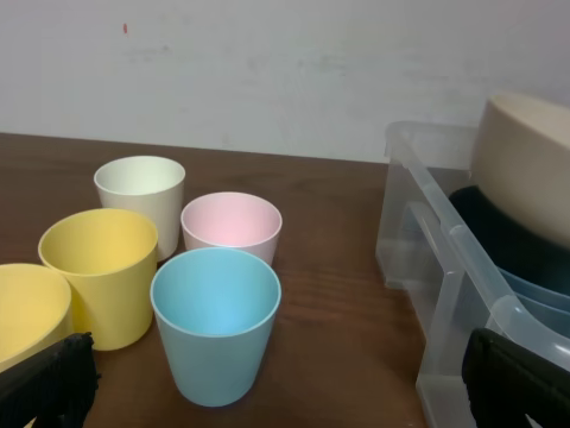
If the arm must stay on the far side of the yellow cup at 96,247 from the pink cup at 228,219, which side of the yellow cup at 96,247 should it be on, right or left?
Left.
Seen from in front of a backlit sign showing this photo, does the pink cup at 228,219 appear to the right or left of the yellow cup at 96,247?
Right.
